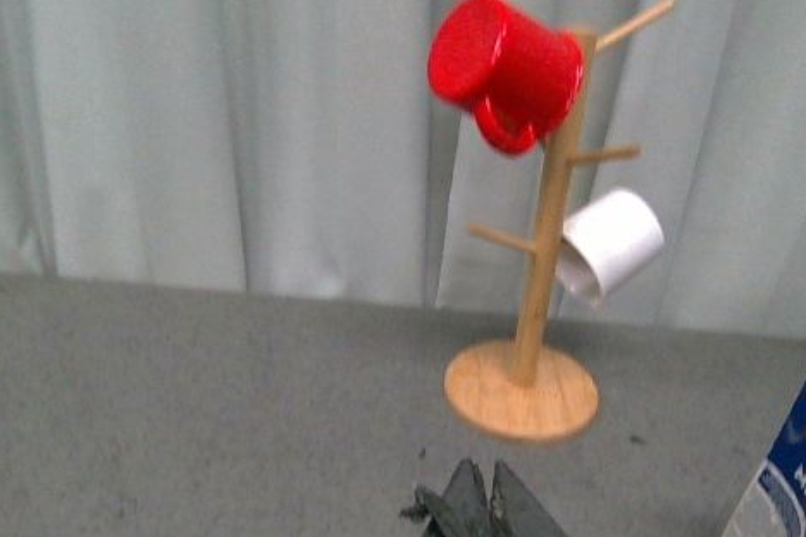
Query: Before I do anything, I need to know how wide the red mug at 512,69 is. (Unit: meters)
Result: around 0.094 m
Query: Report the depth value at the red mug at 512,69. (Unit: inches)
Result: around 15.5 in
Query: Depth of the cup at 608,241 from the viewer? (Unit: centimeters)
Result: around 51.0 cm
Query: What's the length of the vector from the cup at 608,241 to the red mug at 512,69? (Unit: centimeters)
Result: around 16.8 cm
